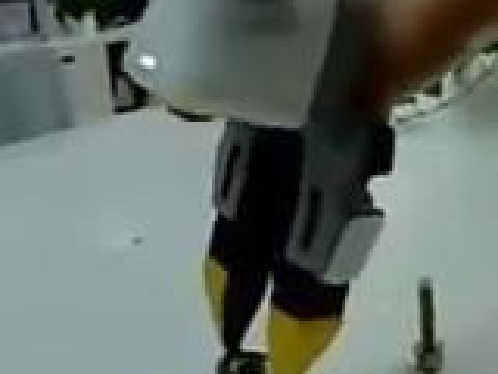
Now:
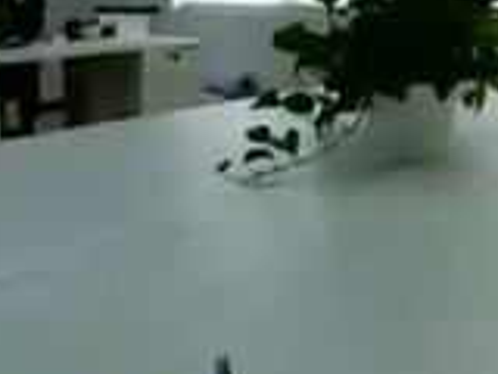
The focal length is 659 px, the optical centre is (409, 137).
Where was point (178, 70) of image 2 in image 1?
hidden
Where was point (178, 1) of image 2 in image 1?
out of view
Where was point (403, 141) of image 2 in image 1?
out of view
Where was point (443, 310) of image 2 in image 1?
out of view
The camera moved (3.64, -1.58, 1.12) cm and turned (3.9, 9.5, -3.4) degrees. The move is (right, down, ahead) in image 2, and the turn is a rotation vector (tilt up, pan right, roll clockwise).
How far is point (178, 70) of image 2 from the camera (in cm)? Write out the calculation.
Match in image 1: hidden, so can't triangulate
Estimated depth ≈ 331.1 cm
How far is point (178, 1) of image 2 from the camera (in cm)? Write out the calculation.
Match in image 1: out of view, so can't triangulate
Estimated depth ≈ 424.4 cm
